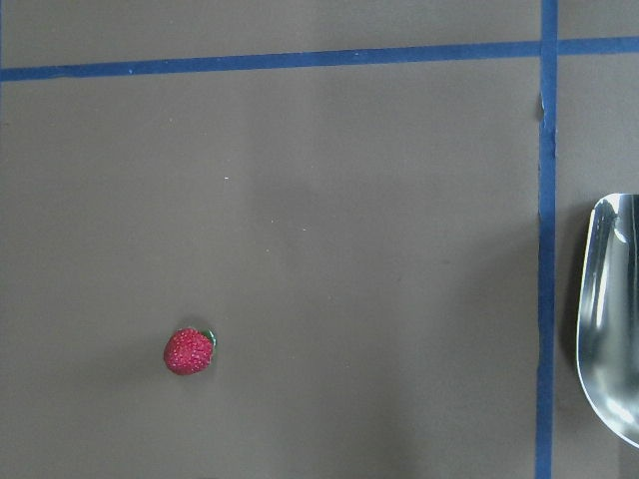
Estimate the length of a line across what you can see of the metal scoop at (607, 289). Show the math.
True size ≈ 13.5 cm
Opposite edges: (607, 196), (607, 425)
Apparent size = 425 − 196 = 229 px
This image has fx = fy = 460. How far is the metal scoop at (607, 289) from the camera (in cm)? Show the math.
Depth = focal length × true size ÷ apparent size = 460 × 13.5 ÷ 229 = 27.1 cm
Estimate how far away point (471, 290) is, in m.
0.303
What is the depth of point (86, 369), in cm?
34.1
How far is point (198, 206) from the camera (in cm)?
32.9
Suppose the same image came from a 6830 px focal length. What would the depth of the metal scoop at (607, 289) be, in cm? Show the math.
Depth = focal length × true size ÷ apparent size = 6830 × 13.5 ÷ 229 = 402.6 cm
